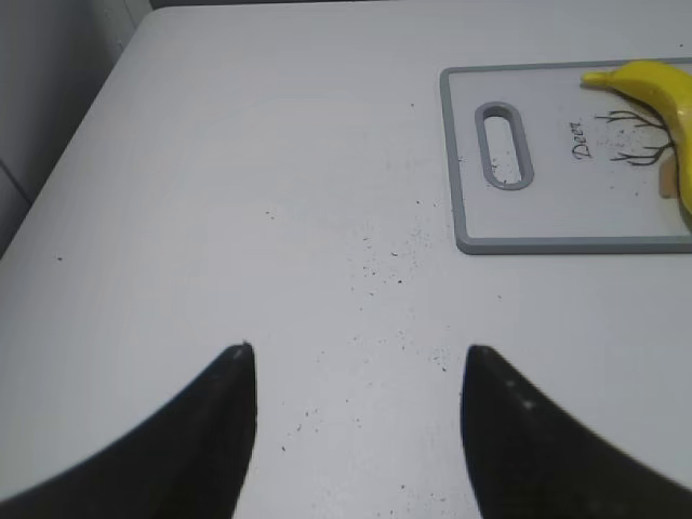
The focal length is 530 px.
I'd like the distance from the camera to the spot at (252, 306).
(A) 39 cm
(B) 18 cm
A
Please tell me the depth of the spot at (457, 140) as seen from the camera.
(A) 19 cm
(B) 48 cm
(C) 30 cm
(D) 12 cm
B
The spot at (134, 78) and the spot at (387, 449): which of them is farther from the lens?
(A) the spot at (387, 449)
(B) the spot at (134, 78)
B
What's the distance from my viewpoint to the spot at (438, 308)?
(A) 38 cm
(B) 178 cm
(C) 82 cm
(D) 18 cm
A
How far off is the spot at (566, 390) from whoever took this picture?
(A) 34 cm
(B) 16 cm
A
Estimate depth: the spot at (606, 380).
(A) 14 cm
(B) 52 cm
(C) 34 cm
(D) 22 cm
C
